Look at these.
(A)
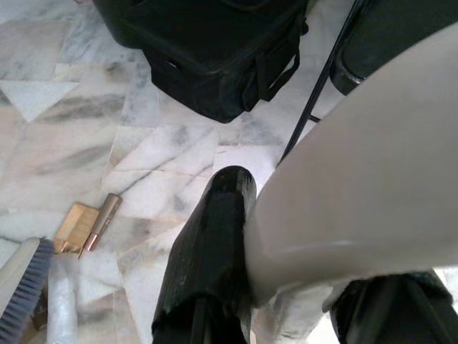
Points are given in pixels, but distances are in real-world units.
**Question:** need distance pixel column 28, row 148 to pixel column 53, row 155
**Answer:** 9.3 cm.

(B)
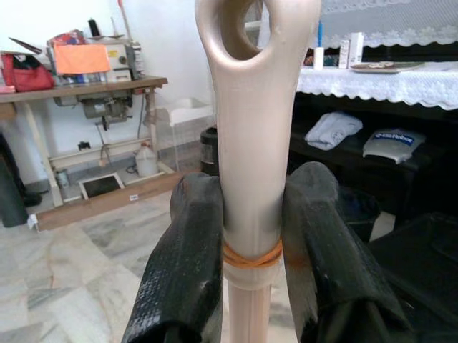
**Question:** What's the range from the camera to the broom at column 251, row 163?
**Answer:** 8.1 cm.

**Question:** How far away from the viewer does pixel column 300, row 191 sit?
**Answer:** 9.0 cm.

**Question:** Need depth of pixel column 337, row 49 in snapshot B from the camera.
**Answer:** 139.9 cm.

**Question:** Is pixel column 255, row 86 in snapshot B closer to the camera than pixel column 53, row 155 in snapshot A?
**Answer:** Yep.

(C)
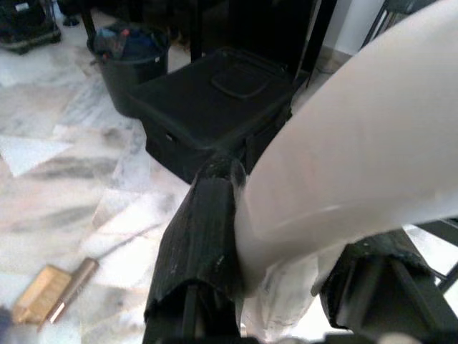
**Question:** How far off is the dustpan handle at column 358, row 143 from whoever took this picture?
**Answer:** 6.1 cm.

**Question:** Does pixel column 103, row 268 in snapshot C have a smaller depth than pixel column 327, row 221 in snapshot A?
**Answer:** Nope.

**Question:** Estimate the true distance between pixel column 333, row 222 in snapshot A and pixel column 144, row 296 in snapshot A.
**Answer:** 75.2 cm.

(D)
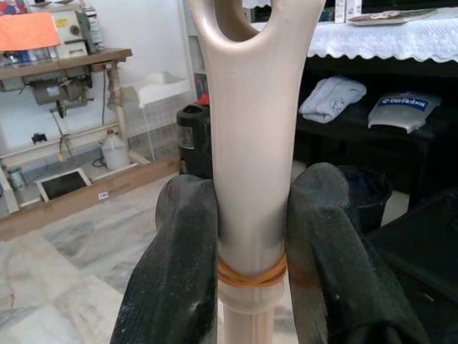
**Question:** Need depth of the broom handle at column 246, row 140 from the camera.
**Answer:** 7.8 cm.

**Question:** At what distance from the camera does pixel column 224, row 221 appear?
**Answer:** 9.2 cm.

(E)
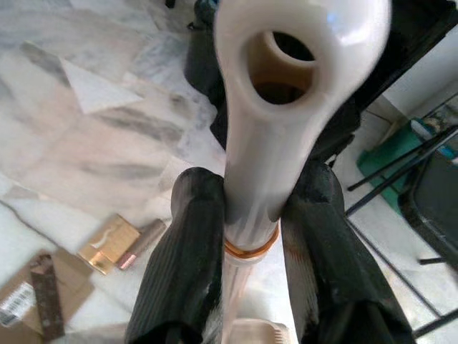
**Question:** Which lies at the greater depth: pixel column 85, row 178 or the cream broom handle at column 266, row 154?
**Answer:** Pixel column 85, row 178.

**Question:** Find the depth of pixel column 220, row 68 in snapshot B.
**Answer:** 7.1 cm.

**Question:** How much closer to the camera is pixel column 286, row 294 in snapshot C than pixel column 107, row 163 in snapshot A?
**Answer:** 80.0 cm.

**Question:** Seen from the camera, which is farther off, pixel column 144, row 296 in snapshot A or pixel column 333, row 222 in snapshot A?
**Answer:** Pixel column 144, row 296 in snapshot A.

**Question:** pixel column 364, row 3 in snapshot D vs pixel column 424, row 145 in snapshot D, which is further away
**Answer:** Pixel column 364, row 3 in snapshot D.

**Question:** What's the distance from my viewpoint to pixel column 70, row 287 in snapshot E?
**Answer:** 67.0 cm.

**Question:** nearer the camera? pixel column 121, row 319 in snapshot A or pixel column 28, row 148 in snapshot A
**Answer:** Pixel column 121, row 319 in snapshot A.

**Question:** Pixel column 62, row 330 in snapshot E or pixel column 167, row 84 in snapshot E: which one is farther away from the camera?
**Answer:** Pixel column 167, row 84 in snapshot E.

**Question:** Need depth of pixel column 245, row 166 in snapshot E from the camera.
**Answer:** 7.5 cm.

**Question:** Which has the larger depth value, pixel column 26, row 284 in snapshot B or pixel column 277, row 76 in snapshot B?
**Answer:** Pixel column 26, row 284 in snapshot B.

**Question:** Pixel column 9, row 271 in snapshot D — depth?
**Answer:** 131.6 cm.

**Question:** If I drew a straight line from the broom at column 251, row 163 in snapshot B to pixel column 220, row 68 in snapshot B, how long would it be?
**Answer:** 2.6 cm.

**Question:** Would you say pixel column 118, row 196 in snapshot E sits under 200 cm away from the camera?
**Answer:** Yep.

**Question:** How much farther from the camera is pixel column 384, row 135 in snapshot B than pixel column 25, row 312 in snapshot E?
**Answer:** 51.2 cm.

